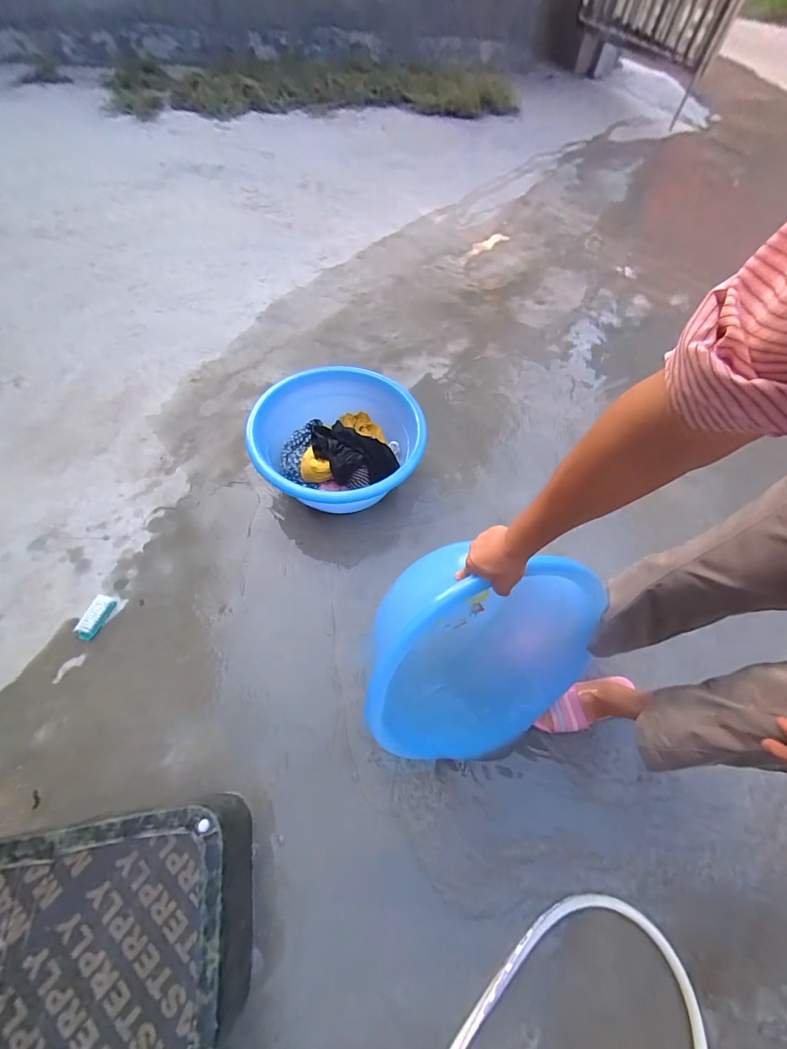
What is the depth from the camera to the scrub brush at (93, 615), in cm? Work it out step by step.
Edges: (111, 596), (80, 639)
Actual span parallel to the image plane ~ 12.2 cm
Span in pixels = sqrt((111 - 80)**2 + (639 - 596)**2) = 53 px
Focal length ~ 390 px
Depth = focal length * actual span / span in pixels = 390 * 12.2 / 53 = 89.8 cm
